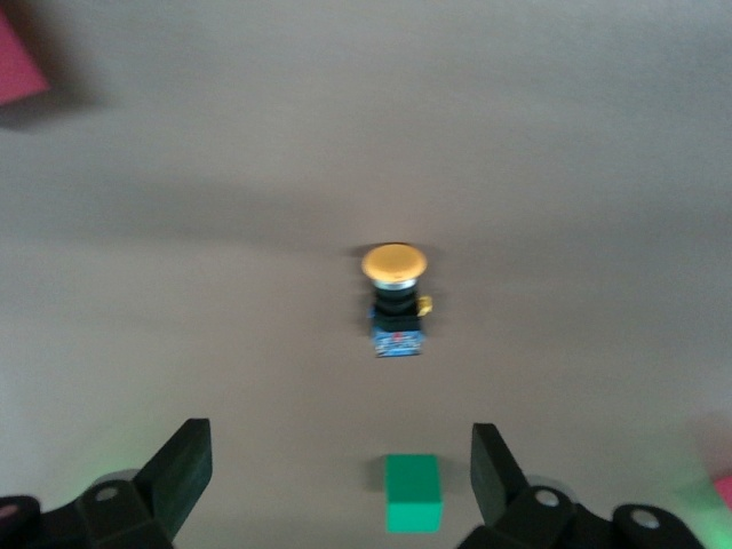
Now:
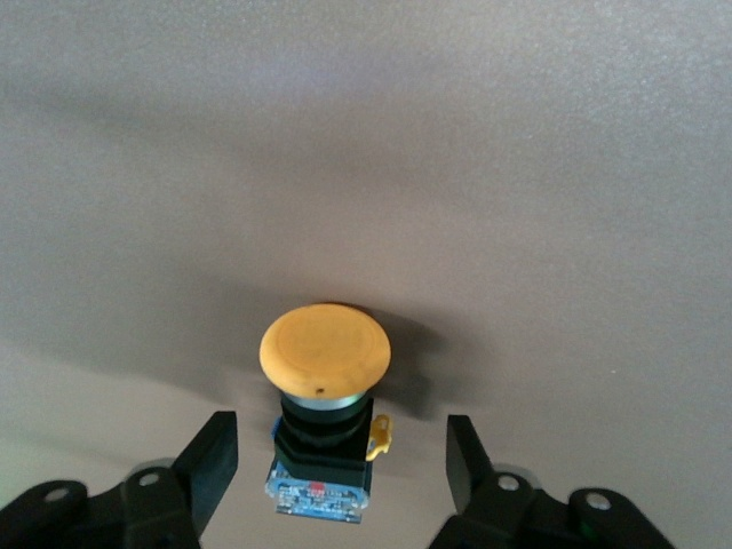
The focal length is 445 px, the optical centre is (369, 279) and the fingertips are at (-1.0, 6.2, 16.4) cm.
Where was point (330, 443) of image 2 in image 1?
[401, 308]
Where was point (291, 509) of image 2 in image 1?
[384, 353]
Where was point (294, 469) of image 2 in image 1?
[385, 326]
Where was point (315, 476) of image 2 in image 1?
[395, 328]
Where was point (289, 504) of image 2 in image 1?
[383, 350]
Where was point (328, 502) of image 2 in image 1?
[403, 344]
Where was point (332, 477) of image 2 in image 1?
[404, 327]
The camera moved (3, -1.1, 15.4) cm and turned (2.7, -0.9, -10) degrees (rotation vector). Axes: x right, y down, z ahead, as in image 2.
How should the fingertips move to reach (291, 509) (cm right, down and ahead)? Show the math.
In image 1: (384, 353)
Lens distortion: small
With the camera's turn undone = (384, 353) rotated by (-2.7, 0.9, 10) degrees = (376, 377)
Disparity in y = 377 − 509 = -132 px
Pixels from centre = 377 − 279 = 98 px
Depth = (focal length × move down − pixels from centre × move ahead) / disparity = (445 × (-1.1) − 98 × 15.4) / (-132) = (-489.5 − 1509.2) / (-132) = -1998.7 / (-132) = 15.1 cm
Right of the camera = (x − centre x) × depth / focal length = (291 − 369) × 15.1 / 445 = -2.6 cm
Down from the camera = (y − centre y) × depth / focal length = (509 − 279) × 15.1 / 445 = 7.8 cm
From the fingertips = (right, down, depth) − fingertips = (-2.6, 7.8, 15.1) − (-1.0, 6.2, 16.4) = (-1.6, 1.6, -1.3) cm
Between the fingers? maybe
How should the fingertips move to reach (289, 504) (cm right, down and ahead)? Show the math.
In image 1: (383, 350)
Lens distortion: small
With the camera's turn undone = (383, 350) rotated by (-2.7, 0.9, 10) degrees = (376, 374)
Disparity in y = 374 − 504 = -130 px
Pixels from centre = 374 − 279 = 95 px
Depth = (focal length × move down − pixels from centre × move ahead) / disparity = (445 × (-1.1) − 95 × 15.4) / (-130) = (-489.5 − 1463) / (-130) = -1952.5 / (-130) = 15.0 cm
Right of the camera = (x − centre x) × depth / focal length = (289 − 369) × 15.0 / 445 = -2.7 cm
Down from the camera = (y − centre y) × depth / focal length = (504 − 279) × 15.0 / 445 = 7.6 cm
From the fingertips = (right, down, depth) − fingertips = (-2.7, 7.6, 15.0) − (-1.0, 6.2, 16.4) = (-1.7, 1.4, -1.4) cm
Between the fingers? maybe
